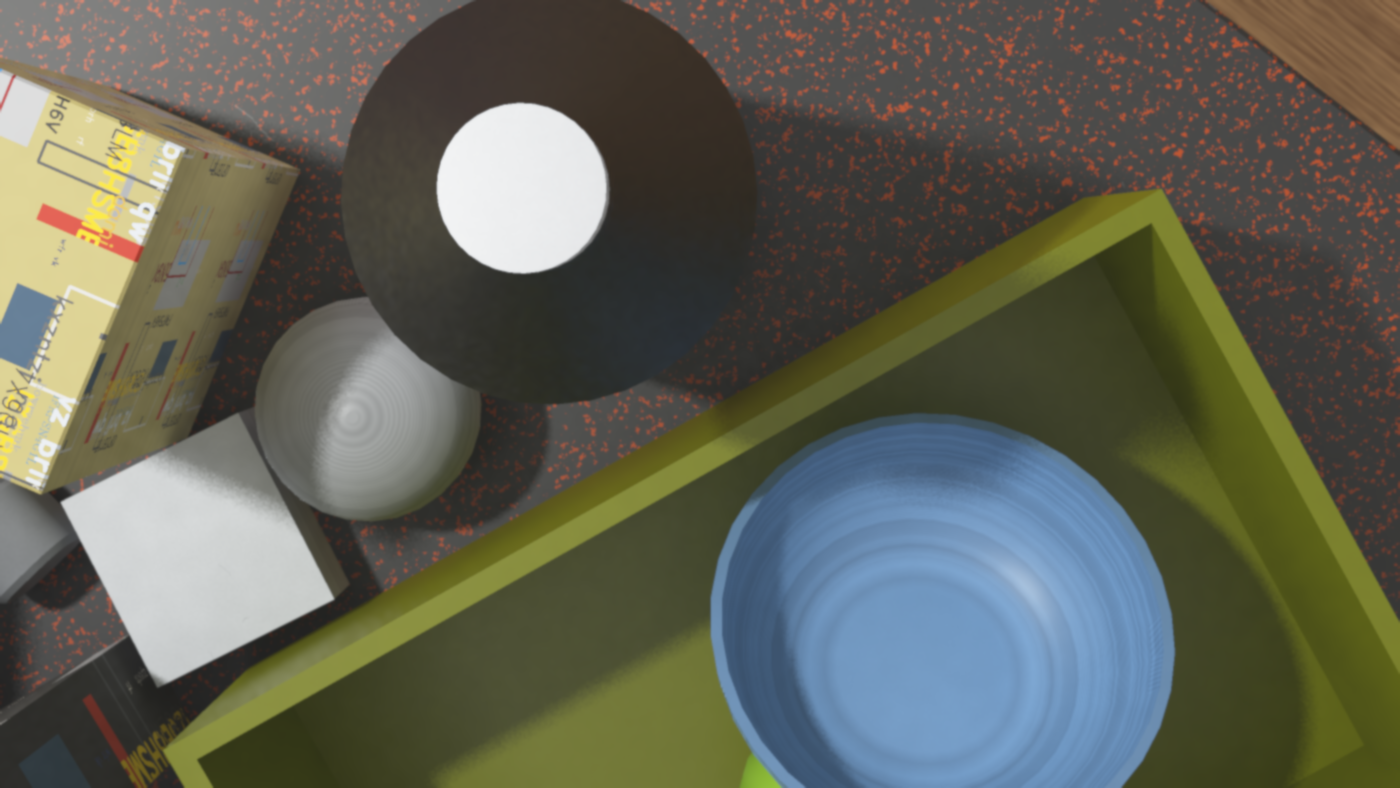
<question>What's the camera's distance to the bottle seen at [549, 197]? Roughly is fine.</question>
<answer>41 centimetres.</answer>
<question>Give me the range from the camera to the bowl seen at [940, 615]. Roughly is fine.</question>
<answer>68 centimetres.</answer>
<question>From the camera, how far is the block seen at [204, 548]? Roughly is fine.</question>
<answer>70 centimetres.</answer>
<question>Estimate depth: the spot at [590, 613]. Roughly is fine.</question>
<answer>73 centimetres.</answer>
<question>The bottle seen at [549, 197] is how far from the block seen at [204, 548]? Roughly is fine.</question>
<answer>32 centimetres.</answer>
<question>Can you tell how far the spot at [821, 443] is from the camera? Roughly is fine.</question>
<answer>66 centimetres.</answer>
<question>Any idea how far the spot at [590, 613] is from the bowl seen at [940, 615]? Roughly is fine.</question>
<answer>12 centimetres.</answer>
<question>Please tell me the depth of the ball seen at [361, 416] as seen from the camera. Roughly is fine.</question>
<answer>66 centimetres.</answer>
